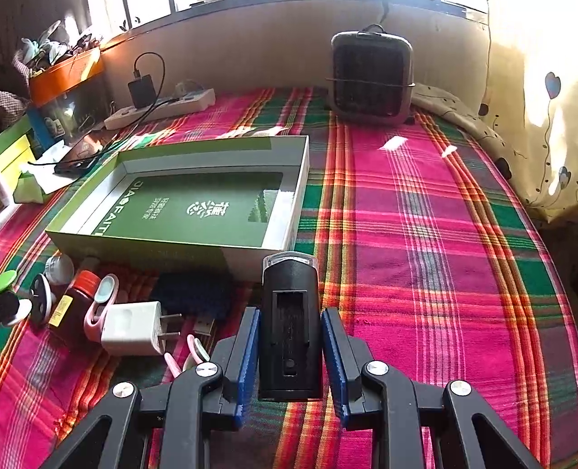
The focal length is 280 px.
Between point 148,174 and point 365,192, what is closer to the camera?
point 365,192

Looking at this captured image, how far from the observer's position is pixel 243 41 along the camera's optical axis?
477 mm

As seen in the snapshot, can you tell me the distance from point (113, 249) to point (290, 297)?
16.0 cm

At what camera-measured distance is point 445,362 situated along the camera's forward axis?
0.433 ft

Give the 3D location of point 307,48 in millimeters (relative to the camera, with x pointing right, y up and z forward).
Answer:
(37, 374, 467)

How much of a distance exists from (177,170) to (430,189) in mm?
278

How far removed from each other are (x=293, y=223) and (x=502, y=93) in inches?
19.80

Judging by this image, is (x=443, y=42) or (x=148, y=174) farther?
(x=443, y=42)

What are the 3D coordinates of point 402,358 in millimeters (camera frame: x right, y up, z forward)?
(66, -71, 139)

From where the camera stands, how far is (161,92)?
0.578 metres

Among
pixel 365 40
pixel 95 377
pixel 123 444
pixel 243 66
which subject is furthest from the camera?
pixel 243 66

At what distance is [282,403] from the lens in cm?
12.8

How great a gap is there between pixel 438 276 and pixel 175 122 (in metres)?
0.468

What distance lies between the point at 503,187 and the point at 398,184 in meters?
0.141

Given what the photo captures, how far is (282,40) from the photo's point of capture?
0.465 m

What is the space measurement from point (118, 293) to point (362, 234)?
193 millimetres

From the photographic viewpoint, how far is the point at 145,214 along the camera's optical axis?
9.91 inches

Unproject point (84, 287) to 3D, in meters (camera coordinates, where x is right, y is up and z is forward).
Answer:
(-0.149, -0.037, 0.161)

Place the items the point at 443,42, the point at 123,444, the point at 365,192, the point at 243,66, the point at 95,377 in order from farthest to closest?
the point at 243,66 → the point at 443,42 → the point at 365,192 → the point at 95,377 → the point at 123,444

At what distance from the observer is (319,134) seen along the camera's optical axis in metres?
0.348

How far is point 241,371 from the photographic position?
0.076 metres

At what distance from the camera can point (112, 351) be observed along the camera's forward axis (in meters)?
0.141

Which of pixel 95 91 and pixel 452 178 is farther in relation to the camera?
pixel 95 91
